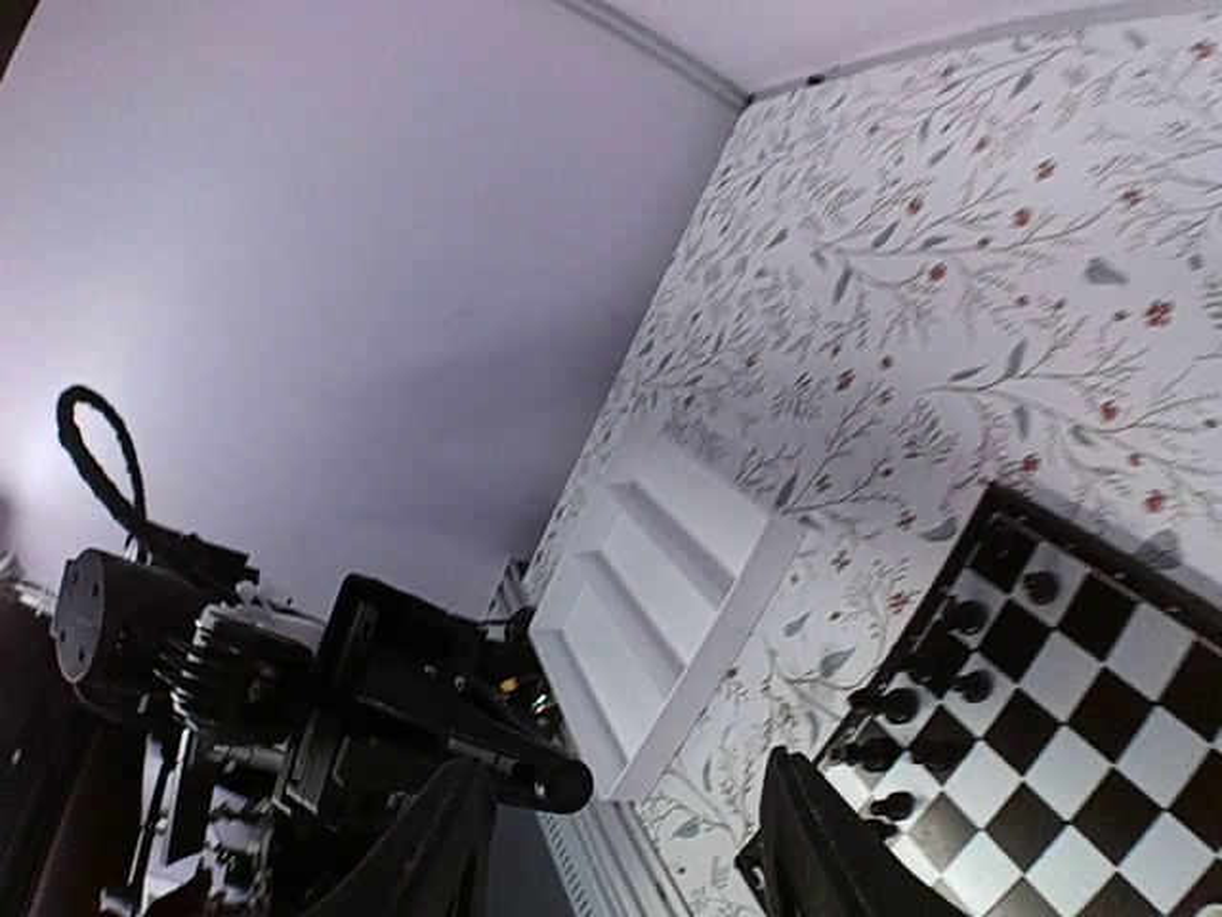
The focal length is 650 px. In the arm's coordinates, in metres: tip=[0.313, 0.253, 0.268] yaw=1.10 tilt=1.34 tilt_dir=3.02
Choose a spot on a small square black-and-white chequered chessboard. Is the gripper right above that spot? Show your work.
Small square black-and-white chequered chessboard: pixel (1079, 801)
Going straight down, the gripper lands at: (1099, 784)
Gap right in the picture: about -0.011 m
Gap up in the picture: about -0.003 m
Picture right, in the arm's axes = (cos(yaw), sin(yaw)) = (cos(1.10), sin(1.10)) = (0.454, 0.891)
Picture up, in the arm's axes = (-sin(yaw), cos(yaw)) = (-0.891, 0.454)
Move = gap right * picture right + gap up * picture up = -0.011 * (0.454, 0.891) + (-0.003) * (-0.891, 0.454) = (-0.002, -0.011) m
Goal = tip + move = (0.313, 0.253) + (-0.002, -0.011) = (0.311, 0.242) m
Distance to move = sqrt((-0.002)^2 + (-0.011)^2) = 0.011 m
Lined up (within 0.02 m)? 0.011 < 0.02, so yes
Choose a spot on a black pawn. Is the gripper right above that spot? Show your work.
Black pawn: pixel (1041, 583)
Going straight down, the gripper lands at: (1099, 784)
Gap right in the picture: about 0.004 m
Gap up in the picture: about 0.100 m
Picture right, in the arm's axes = (cos(yaw), sin(yaw)) = (cos(1.10), sin(1.10)) = (0.454, 0.891)
Picture up, in the arm's axes = (-sin(yaw), cos(yaw)) = (-0.891, 0.454)
Move = gap right * picture right + gap up * picture up = 0.004 * (0.454, 0.891) + 0.100 * (-0.891, 0.454) = (-0.087, 0.049) m
Goal = tip + move = (0.313, 0.253) + (-0.087, 0.049) = (0.226, 0.302) m
Distance to move = sqrt((-0.087)^2 + 0.049^2) = 0.100 m
Lined up (within 0.02 m)? 0.100 >= 0.02, so no
